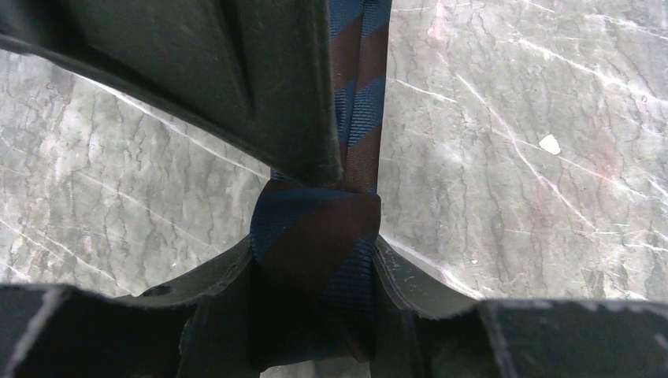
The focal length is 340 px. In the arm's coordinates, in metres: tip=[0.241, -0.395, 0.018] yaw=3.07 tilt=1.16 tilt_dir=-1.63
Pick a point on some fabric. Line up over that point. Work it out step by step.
Fabric: at (313, 224)
Spot straight below the gripper: (319, 230)
Gap right in the picture ≈ 0.000 m
Gap up in the picture ≈ -0.002 m
Picture right, in the arm's axes = (cos(yaw), sin(yaw)) = (cos(3.07), sin(3.07)) = (-0.997, 0.072)
Picture up, in the arm's axes = (-sin(yaw), cos(yaw)) = (-0.072, -0.997)
Move = gap right × picture right + gap up × picture up = 0.000 × (-0.997, 0.072) + (-0.002) × (-0.072, -0.997) = (0.000, 0.002) m
Goal = tip + move = (0.241, -0.395) + (0.000, 0.002) = (0.241, -0.393) m
Length of the move = √(0.000² + 0.002²) = 0.002 m
Already lined up (within 0.02 m)? 0.002 < 0.02, so yes
